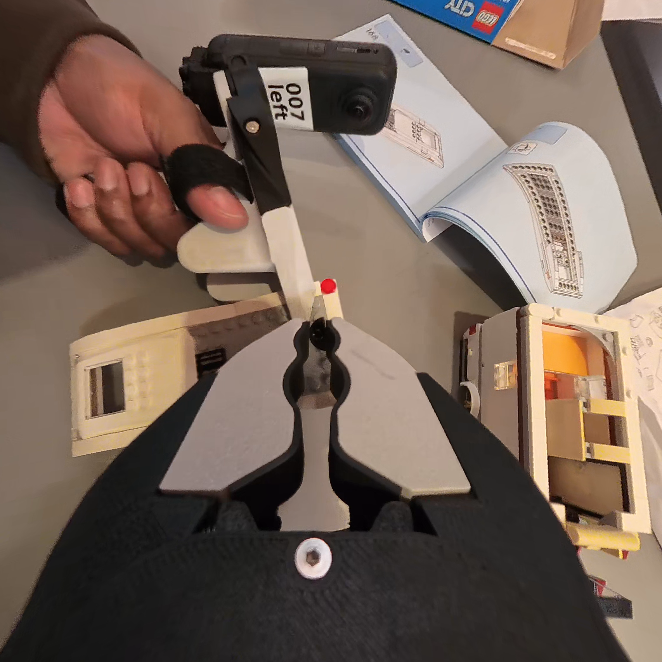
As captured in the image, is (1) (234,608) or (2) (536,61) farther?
(2) (536,61)

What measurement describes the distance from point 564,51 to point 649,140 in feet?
0.40

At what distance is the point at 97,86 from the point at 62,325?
13.9 cm

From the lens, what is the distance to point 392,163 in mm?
267

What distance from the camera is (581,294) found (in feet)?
0.82

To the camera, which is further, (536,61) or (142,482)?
(536,61)

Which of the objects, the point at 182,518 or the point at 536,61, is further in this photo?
the point at 536,61

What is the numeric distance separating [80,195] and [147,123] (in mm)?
52

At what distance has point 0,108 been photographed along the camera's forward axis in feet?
0.52

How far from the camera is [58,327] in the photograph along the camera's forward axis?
0.20 metres

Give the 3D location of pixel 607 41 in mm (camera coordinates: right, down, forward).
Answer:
(294, -308, 359)

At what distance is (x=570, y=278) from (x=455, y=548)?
0.854ft

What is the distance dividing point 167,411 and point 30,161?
18.8 centimetres

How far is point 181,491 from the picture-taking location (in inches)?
2.40

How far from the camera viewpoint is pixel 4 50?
0.481ft

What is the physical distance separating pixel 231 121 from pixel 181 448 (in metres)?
0.15

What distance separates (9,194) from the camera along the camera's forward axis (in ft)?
0.70

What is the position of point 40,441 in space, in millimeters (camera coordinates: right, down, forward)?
(-176, 67, 179)

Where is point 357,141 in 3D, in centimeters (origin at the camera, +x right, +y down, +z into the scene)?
(2.0, -15.5, 26.5)

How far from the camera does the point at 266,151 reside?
0.462 ft

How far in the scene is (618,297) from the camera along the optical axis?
0.912 ft
